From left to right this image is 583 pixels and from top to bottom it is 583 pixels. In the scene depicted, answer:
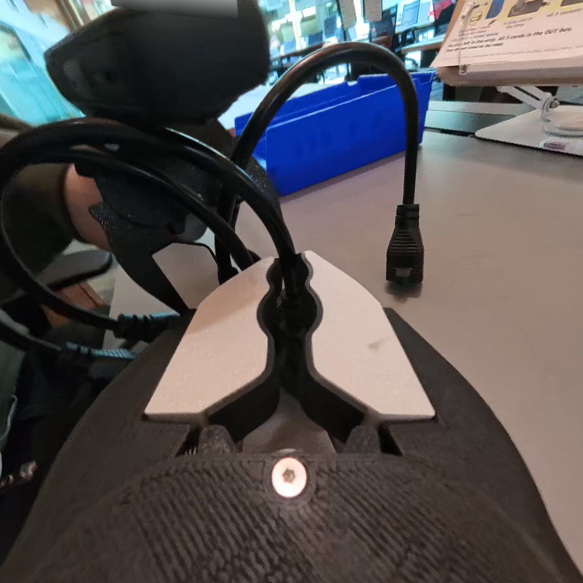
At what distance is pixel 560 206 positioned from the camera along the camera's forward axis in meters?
0.281

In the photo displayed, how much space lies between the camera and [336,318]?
0.091 m

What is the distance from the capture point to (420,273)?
0.762ft

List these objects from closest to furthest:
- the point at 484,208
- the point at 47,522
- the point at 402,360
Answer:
1. the point at 47,522
2. the point at 402,360
3. the point at 484,208

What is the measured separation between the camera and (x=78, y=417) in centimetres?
25.3

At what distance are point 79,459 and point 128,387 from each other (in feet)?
0.053

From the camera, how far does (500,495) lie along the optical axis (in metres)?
0.054

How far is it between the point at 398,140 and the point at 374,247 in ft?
0.914

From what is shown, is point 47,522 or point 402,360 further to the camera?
point 402,360

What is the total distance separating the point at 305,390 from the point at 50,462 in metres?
0.262

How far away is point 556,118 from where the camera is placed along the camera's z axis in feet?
1.366

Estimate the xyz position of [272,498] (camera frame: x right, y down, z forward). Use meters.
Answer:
(-0.003, 0.034, 0.050)

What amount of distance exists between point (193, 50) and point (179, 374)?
8.0 centimetres

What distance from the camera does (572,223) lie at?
0.260 m

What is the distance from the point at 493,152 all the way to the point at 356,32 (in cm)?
377.9

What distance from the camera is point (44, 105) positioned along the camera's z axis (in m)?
4.474

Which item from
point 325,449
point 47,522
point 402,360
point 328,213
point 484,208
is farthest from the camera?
point 328,213

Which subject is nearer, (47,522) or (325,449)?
(47,522)

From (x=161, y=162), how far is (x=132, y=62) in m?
0.070

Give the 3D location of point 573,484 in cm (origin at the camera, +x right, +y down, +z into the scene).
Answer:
(12.5, 8.5, 13.5)

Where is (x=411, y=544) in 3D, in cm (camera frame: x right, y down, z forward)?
(1.8, 3.7, 4.5)

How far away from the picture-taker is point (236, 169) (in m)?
0.106

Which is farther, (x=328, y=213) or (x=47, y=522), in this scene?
(x=328, y=213)
